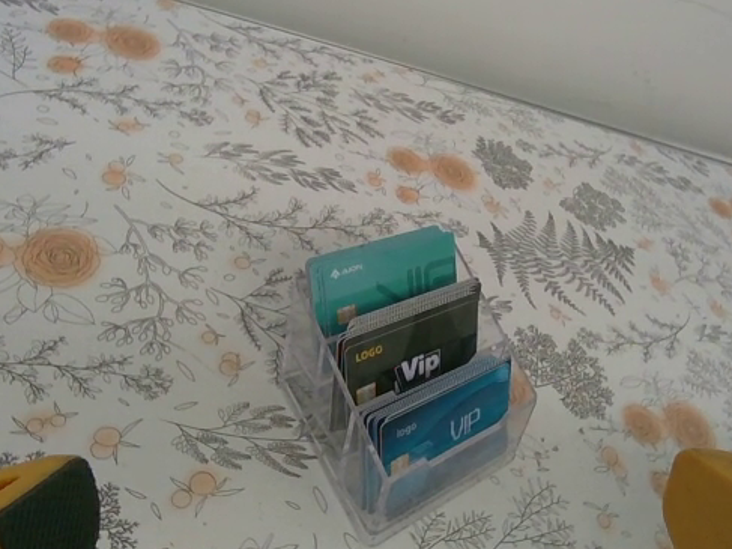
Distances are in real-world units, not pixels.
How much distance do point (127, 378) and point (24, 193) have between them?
0.128 m

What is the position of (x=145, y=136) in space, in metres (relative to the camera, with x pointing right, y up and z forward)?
(-0.145, 0.091, 0.384)

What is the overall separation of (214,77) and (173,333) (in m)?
0.224

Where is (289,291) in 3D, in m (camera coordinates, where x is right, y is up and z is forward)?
(-0.046, -0.010, 0.353)

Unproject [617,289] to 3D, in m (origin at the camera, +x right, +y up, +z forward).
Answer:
(0.197, -0.012, 0.462)

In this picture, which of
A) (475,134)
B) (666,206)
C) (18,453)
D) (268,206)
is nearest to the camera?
(18,453)

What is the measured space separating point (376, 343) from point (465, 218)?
0.200 meters

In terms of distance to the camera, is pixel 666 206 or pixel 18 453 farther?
pixel 666 206

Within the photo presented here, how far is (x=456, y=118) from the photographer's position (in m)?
0.526

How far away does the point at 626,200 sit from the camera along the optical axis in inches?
21.42

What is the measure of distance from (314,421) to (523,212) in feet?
0.889

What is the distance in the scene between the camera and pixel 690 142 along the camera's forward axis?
0.717 m

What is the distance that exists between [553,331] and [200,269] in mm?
240

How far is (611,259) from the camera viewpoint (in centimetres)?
48.3

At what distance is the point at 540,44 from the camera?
1.972 feet

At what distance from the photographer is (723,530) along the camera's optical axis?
0.262 ft

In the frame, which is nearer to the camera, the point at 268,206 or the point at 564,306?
the point at 268,206

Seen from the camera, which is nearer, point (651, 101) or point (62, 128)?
point (62, 128)

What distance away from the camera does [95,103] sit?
0.387m

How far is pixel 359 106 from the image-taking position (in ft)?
1.595

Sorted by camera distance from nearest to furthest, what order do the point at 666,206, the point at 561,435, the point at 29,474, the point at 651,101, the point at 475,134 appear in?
the point at 29,474 → the point at 561,435 → the point at 475,134 → the point at 666,206 → the point at 651,101

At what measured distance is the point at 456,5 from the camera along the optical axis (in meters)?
0.563

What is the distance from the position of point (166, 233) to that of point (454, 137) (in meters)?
0.269
